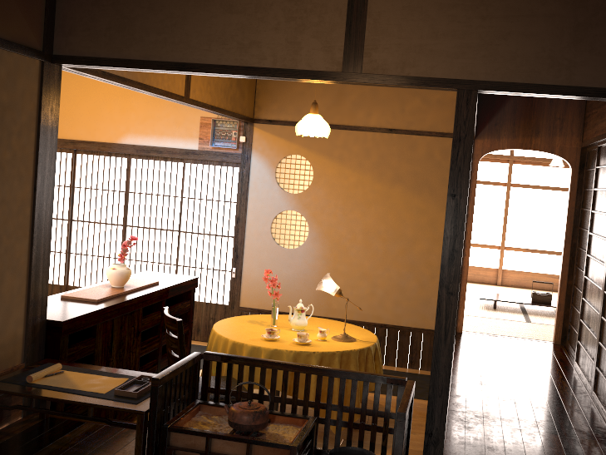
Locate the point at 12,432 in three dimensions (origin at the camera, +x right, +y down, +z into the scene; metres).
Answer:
(-1.55, 1.09, 4.03)

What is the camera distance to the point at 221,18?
13.0 ft

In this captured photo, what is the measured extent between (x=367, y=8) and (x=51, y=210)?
213 cm

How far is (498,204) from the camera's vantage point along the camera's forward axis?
15567 mm

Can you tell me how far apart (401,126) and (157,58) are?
401 cm

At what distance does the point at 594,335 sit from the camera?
18.6 ft

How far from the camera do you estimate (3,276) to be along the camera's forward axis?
398 centimetres

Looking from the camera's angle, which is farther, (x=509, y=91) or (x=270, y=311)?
(x=270, y=311)

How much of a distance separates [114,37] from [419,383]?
455 cm

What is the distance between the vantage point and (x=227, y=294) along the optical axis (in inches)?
392

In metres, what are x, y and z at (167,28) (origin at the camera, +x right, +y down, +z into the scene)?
(-0.73, -1.08, 4.03)

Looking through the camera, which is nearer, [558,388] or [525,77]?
[525,77]

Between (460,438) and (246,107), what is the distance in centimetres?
442

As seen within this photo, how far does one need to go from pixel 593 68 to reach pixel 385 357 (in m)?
4.78

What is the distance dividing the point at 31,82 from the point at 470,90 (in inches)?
92.0

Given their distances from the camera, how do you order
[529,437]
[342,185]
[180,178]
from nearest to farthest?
[529,437]
[342,185]
[180,178]

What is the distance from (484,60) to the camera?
366cm

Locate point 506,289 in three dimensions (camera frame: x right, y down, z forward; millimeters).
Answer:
(3119, 954, 11158)

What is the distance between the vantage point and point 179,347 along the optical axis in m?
4.74

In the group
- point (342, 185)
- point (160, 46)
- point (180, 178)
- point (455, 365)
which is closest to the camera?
point (160, 46)

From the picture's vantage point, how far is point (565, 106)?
7.24 metres

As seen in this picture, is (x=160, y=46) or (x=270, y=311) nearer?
(x=160, y=46)

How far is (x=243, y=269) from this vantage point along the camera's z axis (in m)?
8.09
